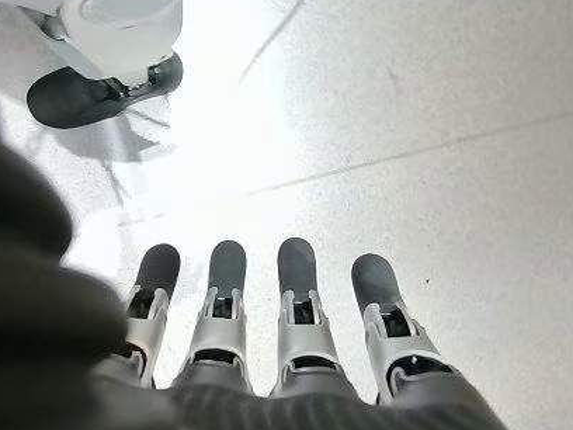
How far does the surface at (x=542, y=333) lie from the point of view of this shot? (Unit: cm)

About 68 cm from the camera.

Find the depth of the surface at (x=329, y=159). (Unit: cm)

56 cm from the camera.

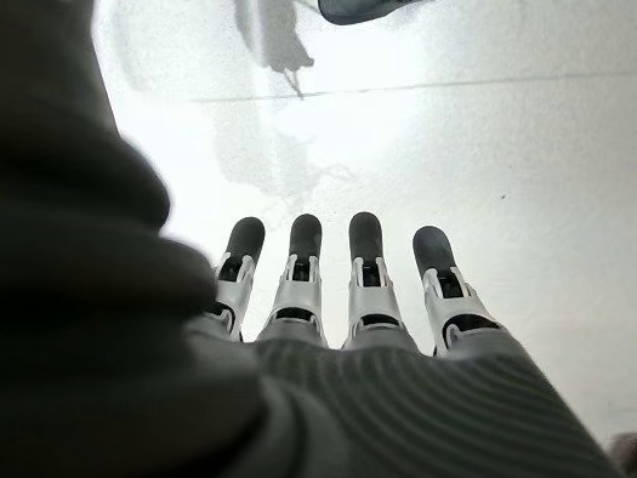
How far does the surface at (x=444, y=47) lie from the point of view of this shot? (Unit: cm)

About 50 cm from the camera.

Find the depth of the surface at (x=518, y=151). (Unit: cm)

56 cm from the camera.

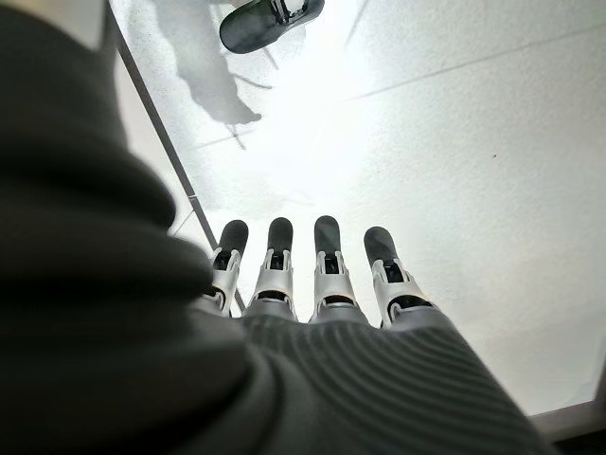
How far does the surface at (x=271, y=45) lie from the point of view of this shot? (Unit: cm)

About 49 cm from the camera.

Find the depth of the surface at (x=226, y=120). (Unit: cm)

54 cm from the camera.

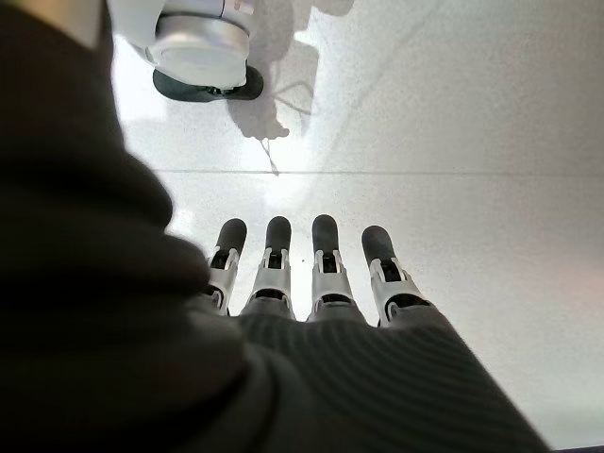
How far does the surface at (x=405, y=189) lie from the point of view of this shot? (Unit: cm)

About 37 cm from the camera.

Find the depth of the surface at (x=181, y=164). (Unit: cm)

40 cm from the camera.

